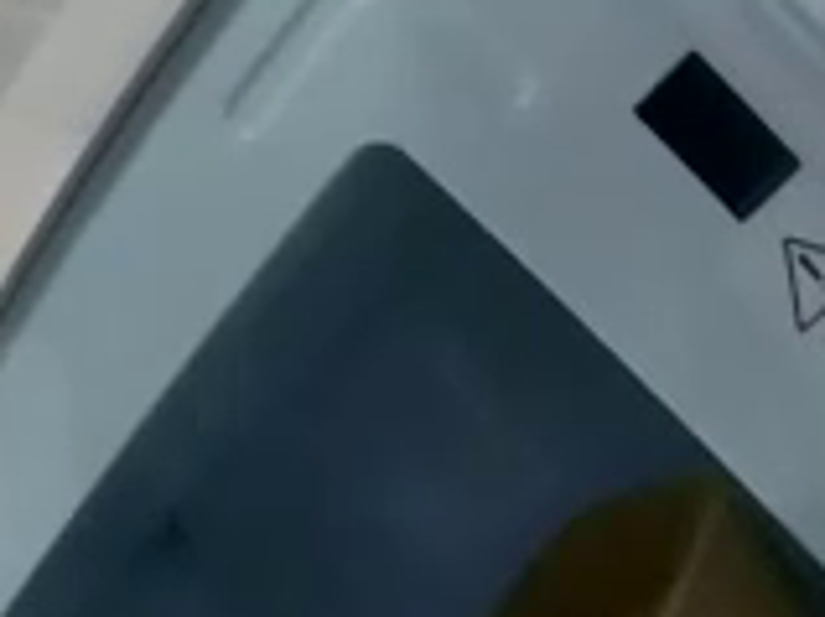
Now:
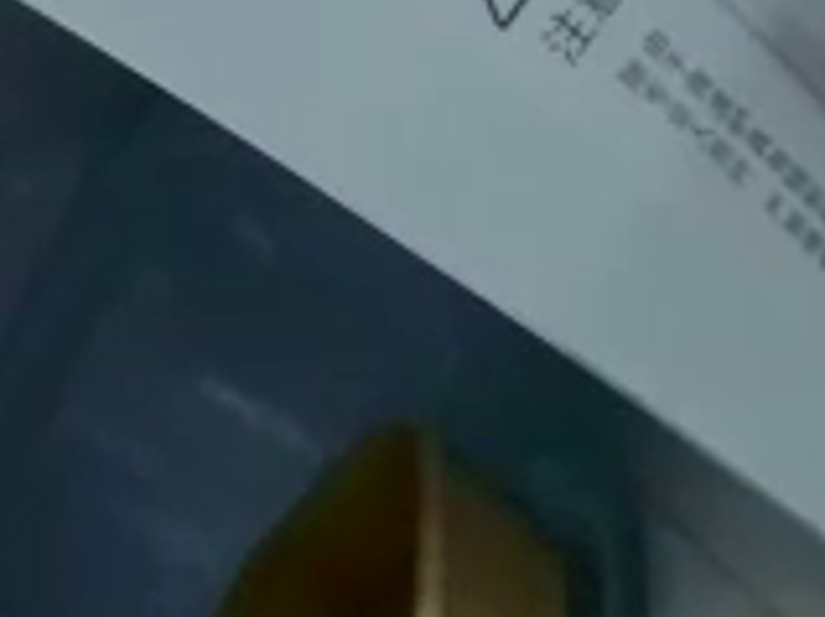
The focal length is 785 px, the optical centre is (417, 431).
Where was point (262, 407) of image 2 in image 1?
[521, 426]
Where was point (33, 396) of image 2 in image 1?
[331, 372]
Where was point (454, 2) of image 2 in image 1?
[774, 307]
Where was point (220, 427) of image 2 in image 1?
[481, 435]
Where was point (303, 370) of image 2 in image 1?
[565, 404]
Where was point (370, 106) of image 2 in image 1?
[707, 361]
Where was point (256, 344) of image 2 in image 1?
[530, 373]
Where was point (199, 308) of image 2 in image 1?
[489, 332]
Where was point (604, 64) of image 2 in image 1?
out of view
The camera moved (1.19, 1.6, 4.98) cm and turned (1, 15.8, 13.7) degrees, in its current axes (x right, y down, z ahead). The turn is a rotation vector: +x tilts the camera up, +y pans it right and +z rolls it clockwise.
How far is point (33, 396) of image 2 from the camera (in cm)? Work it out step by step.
Same point in image 1: (331, 372)
Lens distortion: too large to triangulate
Depth ≈ 32.2 cm
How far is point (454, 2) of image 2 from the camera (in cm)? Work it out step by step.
Same point in image 1: (774, 307)
Lens distortion: too large to triangulate
Depth ≈ 6.8 cm
